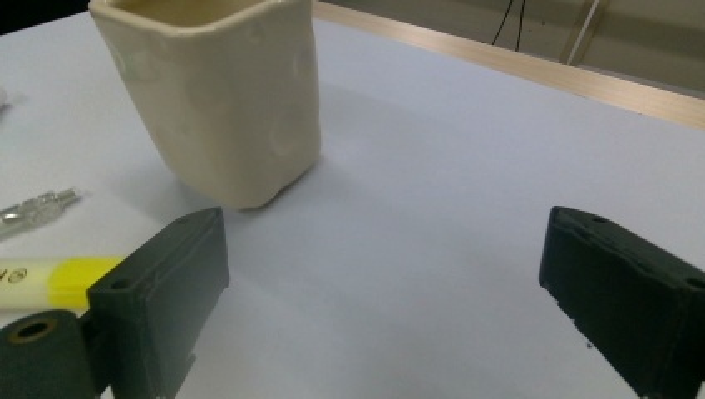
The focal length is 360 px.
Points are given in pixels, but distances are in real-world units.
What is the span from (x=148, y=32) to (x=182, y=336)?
4.73 inches

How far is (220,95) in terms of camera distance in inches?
6.00

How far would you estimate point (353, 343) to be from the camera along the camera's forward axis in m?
0.16

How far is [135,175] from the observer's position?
0.24 metres

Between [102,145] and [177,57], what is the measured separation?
16.6cm

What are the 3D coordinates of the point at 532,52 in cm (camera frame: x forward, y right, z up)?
(130.6, 65.8, 53.3)

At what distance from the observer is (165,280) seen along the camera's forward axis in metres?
0.07

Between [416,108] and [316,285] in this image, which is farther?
[416,108]

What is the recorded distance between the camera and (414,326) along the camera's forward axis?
165 millimetres

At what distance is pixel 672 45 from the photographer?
3.578 feet

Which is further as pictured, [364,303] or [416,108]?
[416,108]

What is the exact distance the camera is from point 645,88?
0.35m

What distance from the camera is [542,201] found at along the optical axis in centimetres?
21.8

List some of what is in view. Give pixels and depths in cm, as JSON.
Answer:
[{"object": "ceramic cup", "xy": [220, 92], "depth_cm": 15.1}]

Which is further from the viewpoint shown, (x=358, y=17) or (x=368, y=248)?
(x=358, y=17)

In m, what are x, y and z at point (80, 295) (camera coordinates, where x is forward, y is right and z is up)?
(0.164, -0.124, -0.044)

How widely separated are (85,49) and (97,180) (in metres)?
0.23

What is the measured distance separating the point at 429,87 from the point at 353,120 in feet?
0.27
